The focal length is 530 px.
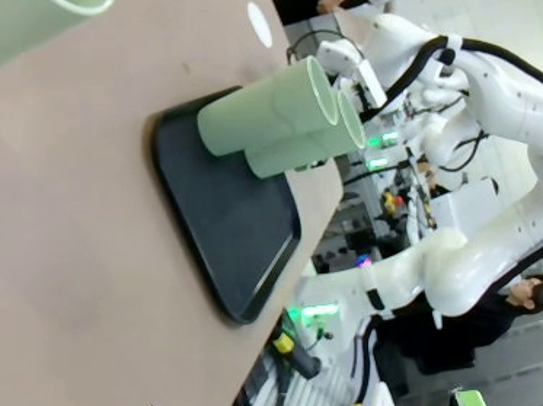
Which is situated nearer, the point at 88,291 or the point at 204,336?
the point at 88,291

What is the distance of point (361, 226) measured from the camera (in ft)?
9.480

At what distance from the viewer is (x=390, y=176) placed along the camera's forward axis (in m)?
2.761

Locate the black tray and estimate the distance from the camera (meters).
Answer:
(236, 232), 0.673 meters

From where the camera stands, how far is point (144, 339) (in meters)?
0.448

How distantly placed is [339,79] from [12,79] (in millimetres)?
552

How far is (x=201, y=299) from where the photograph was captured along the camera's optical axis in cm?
55.4

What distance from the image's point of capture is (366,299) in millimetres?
1113

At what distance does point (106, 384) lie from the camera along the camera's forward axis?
387mm

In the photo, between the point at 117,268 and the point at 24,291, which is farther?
the point at 117,268

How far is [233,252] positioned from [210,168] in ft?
0.357

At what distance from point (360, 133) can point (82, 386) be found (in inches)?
21.14

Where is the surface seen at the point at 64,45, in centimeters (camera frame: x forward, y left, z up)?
(45.7, 19.3, 14.8)

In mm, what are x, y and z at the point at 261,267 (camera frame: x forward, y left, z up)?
(710, 14, -86)

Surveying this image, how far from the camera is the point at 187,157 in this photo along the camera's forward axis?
0.608 meters

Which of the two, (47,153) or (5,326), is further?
(47,153)

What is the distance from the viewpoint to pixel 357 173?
254.6 cm

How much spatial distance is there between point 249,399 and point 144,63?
557 millimetres
